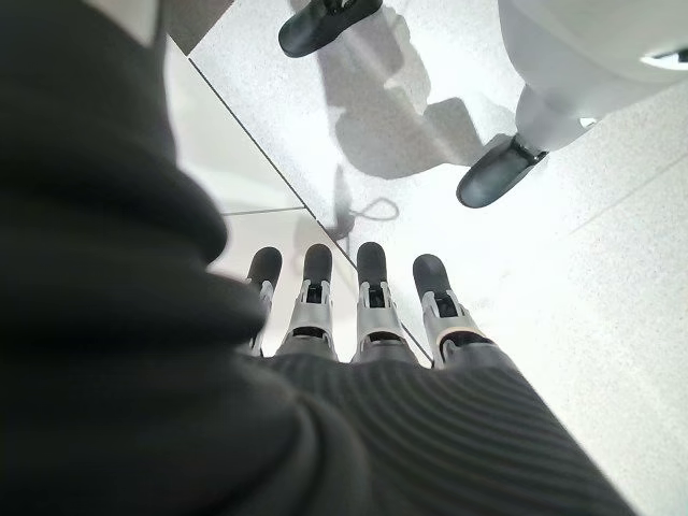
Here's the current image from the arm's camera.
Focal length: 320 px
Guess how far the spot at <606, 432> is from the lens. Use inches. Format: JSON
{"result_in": 19.4}

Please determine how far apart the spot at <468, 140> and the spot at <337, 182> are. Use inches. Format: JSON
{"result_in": 8.1}

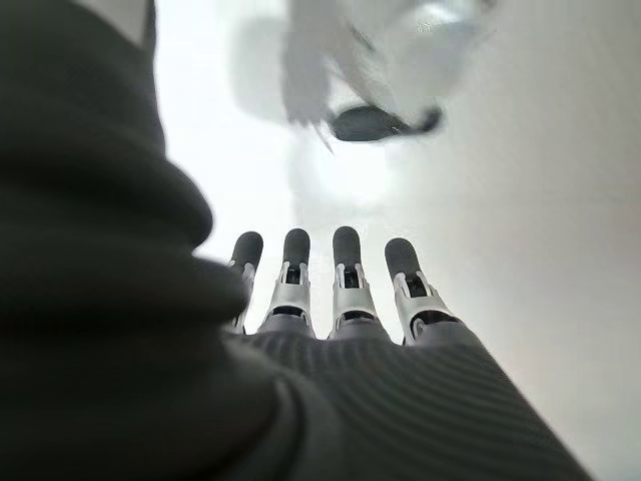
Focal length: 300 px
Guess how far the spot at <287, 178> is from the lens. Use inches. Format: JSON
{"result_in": 20.1}

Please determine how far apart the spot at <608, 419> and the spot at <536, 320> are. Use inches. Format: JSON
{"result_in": 10.8}

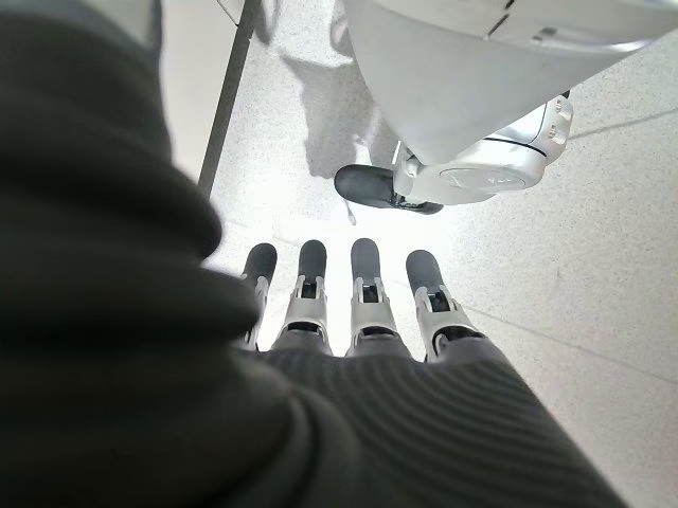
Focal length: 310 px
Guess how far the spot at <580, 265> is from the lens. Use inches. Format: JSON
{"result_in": 17.7}

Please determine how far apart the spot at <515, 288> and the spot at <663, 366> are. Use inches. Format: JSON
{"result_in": 9.2}

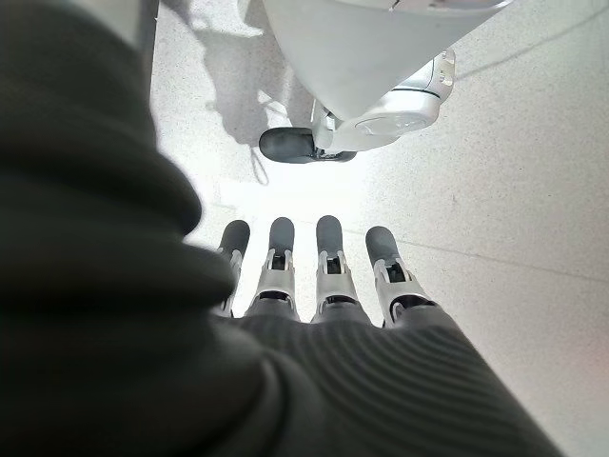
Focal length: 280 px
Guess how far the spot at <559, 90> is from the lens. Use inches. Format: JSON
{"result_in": 17.5}

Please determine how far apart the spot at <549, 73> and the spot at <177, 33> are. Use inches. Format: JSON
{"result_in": 23.9}

